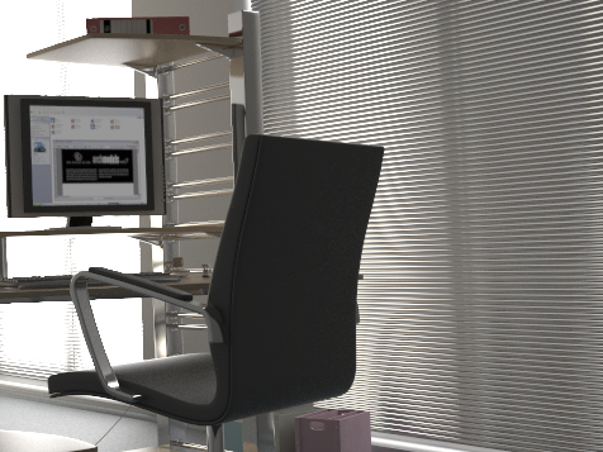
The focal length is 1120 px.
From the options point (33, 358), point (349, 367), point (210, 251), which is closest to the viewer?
point (349, 367)

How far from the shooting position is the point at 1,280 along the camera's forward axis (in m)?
2.93

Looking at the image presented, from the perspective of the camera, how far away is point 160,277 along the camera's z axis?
2987 mm

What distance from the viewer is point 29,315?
643 centimetres

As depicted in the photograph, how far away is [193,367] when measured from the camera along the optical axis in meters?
2.66

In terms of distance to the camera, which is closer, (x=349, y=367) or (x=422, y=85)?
(x=349, y=367)

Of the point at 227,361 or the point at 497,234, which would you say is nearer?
the point at 227,361

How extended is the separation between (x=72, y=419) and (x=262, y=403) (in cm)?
331

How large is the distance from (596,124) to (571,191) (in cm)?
23

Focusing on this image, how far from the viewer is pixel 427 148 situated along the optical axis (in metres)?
4.19

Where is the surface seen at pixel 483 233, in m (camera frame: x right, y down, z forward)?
(0.63, 0.03, 4.01)

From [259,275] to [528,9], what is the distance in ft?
6.33

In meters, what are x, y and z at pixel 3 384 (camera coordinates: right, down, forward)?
(-1.79, 0.95, 6.61)

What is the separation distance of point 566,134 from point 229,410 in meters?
1.90

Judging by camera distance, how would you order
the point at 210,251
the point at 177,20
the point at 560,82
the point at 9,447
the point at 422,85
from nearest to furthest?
the point at 9,447 → the point at 177,20 → the point at 560,82 → the point at 422,85 → the point at 210,251

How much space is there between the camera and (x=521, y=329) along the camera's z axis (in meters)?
3.90

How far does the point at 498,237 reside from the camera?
3966mm

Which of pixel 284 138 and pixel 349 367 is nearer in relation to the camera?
pixel 284 138

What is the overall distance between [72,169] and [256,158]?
1312 millimetres

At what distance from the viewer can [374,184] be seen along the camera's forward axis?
2.63 m

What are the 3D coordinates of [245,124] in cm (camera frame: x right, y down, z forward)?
(-18, -32, 351)

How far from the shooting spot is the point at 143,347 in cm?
544

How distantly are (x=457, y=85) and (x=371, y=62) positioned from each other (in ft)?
1.45
